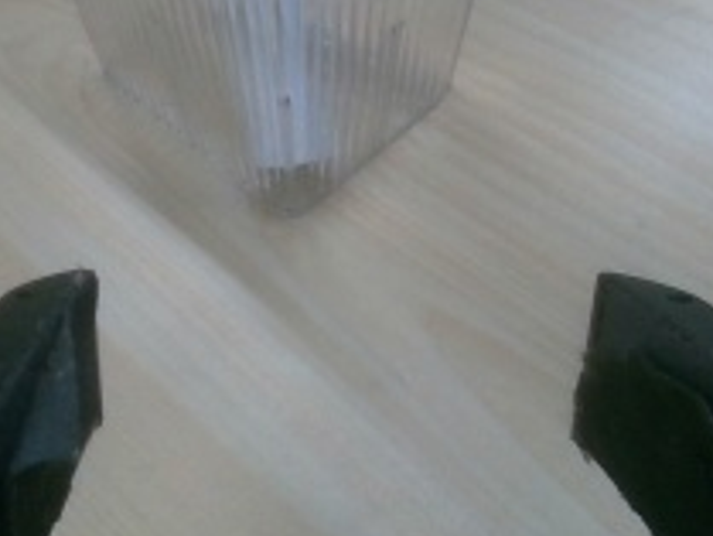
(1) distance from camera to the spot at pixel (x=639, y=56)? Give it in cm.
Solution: about 26.5 cm
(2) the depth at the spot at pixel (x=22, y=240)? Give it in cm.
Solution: about 21.6 cm
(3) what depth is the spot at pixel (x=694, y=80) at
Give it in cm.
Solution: about 26.0 cm
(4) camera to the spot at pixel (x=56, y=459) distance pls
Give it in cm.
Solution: about 8.1 cm
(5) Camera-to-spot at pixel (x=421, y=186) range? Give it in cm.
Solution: about 23.2 cm
